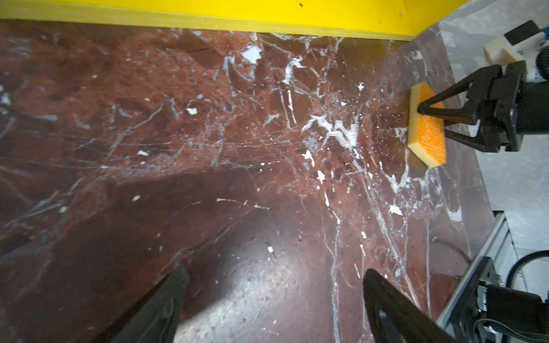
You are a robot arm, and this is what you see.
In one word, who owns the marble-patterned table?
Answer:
Unknown
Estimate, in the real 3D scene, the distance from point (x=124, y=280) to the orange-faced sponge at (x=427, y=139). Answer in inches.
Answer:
15
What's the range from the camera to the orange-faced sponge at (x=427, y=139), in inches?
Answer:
12
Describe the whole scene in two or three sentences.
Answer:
A dark reddish-brown surface with white marble-like veins fills most of the view, with a bright yellow object along the top edge. On the right, a black robot gripper holds an orange and pale yellow sponge. Two blurry dark fingertips show at the bottom edge.
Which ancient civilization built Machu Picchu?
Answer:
The Inca
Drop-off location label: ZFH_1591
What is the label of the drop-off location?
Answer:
The drop-off location label is ZFH_1591.
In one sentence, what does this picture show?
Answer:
A black robot gripper holds an orange and pale yellow sponge over a reddish-brown marbled surface, seen from another gripper's camera.
